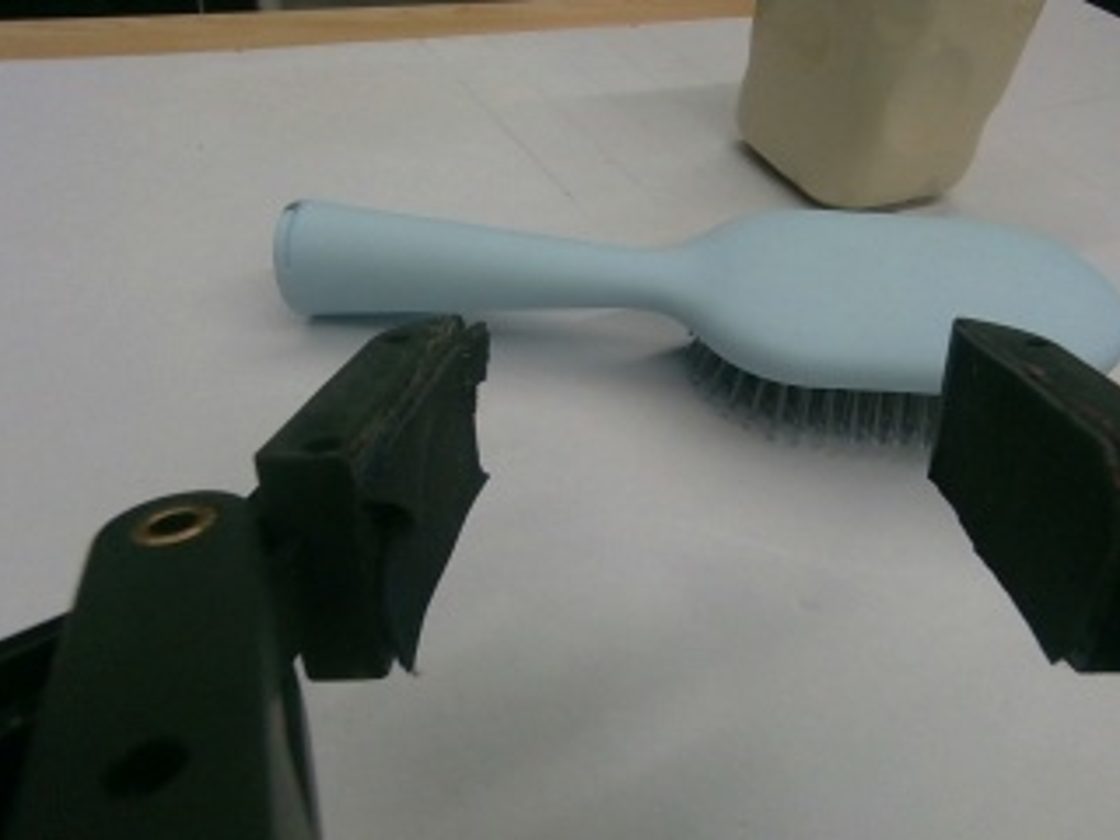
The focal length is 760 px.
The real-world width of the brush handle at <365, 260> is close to 2.2 centimeters.
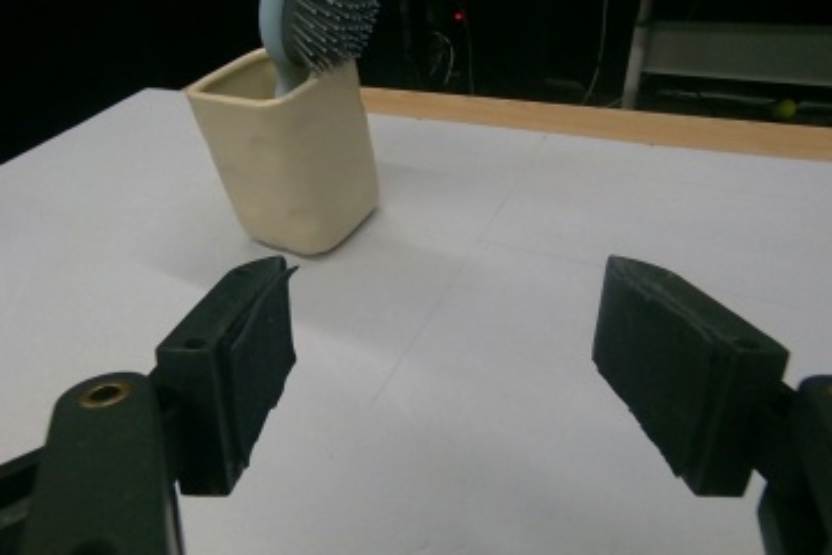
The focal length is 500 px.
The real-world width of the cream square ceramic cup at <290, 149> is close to 9.6 centimeters.
